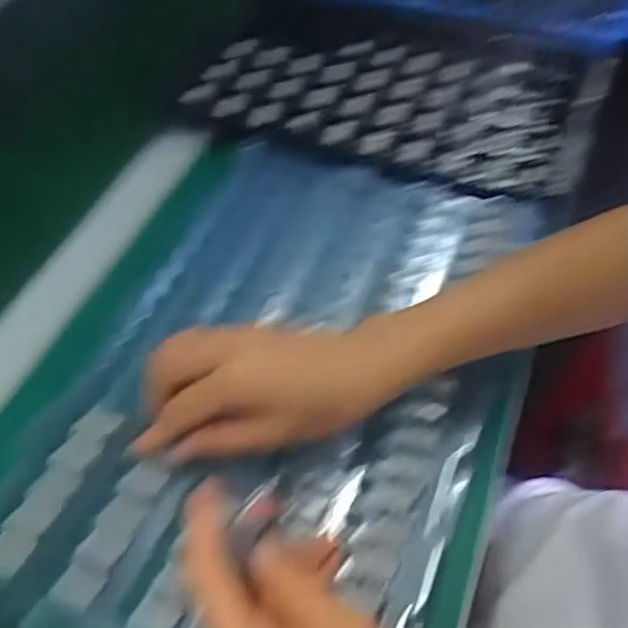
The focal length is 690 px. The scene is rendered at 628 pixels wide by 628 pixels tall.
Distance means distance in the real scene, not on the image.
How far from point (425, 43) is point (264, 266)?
11.55 inches

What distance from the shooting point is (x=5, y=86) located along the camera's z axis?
93.8cm

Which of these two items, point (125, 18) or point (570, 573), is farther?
point (125, 18)

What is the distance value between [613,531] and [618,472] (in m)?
0.184

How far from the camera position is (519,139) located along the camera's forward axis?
1.774ft

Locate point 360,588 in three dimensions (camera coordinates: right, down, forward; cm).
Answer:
(2.3, 13.4, 32.9)

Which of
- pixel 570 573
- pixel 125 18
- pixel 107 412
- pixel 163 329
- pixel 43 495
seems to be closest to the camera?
pixel 43 495

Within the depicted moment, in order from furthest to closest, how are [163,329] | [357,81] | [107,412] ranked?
[357,81], [163,329], [107,412]

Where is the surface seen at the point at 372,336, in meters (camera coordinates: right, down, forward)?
(0.030, 0.012, 0.357)

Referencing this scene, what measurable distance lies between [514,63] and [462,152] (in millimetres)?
129

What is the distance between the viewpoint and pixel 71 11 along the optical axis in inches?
27.42

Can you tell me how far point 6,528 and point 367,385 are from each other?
0.195 metres

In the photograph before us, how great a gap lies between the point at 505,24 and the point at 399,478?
465mm

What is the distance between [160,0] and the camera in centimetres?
59.5

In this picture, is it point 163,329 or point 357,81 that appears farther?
point 357,81

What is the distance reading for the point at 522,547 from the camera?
545 millimetres

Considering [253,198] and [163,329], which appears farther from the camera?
[253,198]

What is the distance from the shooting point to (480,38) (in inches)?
24.93

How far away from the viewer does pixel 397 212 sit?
499 millimetres

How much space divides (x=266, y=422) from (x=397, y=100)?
33.3 cm

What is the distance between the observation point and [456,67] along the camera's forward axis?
0.604 m

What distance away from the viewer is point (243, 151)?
543 mm

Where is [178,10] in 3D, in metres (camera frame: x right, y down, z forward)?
(-0.121, -0.271, 0.628)
